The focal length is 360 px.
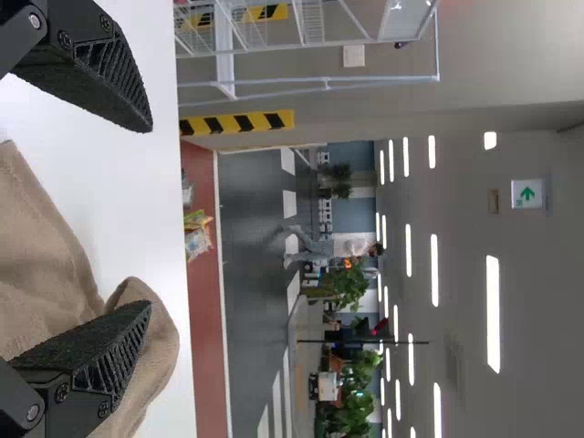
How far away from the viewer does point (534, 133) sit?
2977 millimetres

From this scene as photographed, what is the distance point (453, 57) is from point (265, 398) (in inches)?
171.07

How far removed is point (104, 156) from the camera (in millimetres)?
388

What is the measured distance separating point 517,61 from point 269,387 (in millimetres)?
4654

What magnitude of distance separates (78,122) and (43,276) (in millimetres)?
155

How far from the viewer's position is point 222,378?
10.096 ft

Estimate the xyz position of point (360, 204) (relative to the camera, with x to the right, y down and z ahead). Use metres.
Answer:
(2.321, -0.355, 11.995)

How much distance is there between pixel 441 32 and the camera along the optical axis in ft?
6.43

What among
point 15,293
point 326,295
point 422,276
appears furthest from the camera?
point 326,295

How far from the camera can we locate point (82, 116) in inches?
14.07

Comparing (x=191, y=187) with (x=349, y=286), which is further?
(x=349, y=286)

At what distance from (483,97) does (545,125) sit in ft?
2.73

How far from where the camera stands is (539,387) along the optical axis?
303.3 cm

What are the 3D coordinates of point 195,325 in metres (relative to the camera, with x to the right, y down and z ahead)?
(-0.688, 0.791, 2.572)

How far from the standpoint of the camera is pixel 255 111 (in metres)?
2.14

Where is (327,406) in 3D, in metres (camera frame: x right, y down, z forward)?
(1.015, 5.429, 10.108)

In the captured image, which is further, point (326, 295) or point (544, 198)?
point (326, 295)

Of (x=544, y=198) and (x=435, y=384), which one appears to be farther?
(x=435, y=384)

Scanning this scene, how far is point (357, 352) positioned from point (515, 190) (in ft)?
36.76

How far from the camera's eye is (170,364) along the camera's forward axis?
0.26 meters

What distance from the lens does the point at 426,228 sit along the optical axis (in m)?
6.91

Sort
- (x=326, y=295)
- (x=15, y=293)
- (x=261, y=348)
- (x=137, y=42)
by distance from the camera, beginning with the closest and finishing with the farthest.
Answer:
(x=15, y=293), (x=137, y=42), (x=261, y=348), (x=326, y=295)

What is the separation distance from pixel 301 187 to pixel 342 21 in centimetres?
762.9
